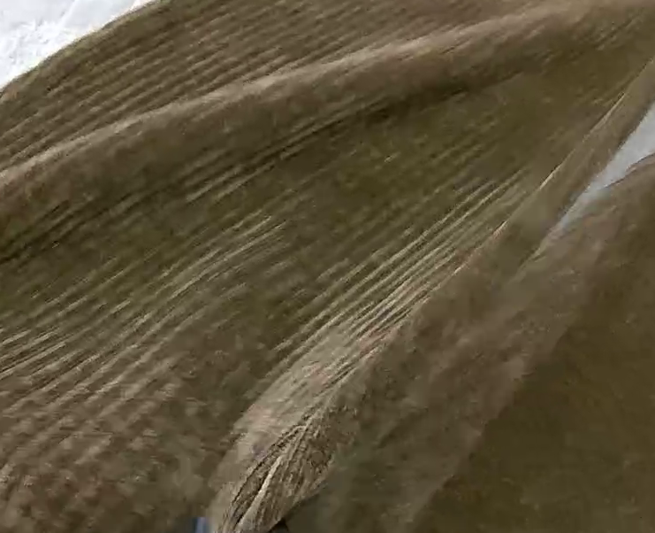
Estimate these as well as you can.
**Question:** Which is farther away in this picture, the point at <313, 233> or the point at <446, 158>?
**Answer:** point at <446, 158>

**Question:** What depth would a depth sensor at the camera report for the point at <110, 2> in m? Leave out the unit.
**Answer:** 0.277

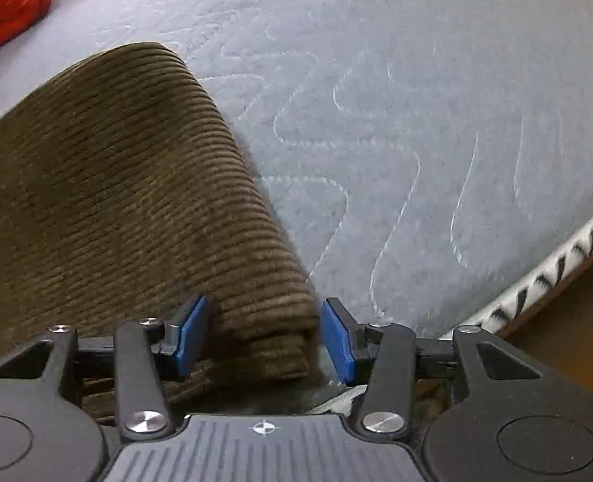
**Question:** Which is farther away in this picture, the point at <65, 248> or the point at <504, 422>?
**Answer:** point at <65, 248>

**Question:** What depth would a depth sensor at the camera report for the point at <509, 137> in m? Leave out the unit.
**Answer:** 0.257

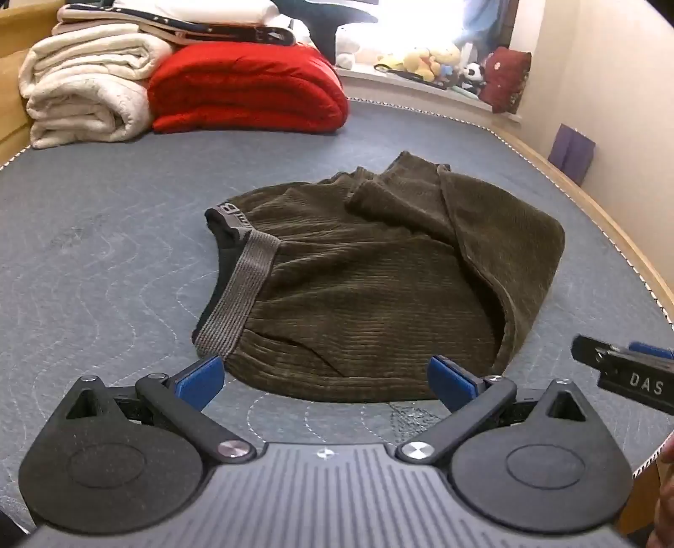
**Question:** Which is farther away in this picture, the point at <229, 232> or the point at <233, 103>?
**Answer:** point at <233, 103>

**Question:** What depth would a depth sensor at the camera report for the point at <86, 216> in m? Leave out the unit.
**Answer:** 0.442

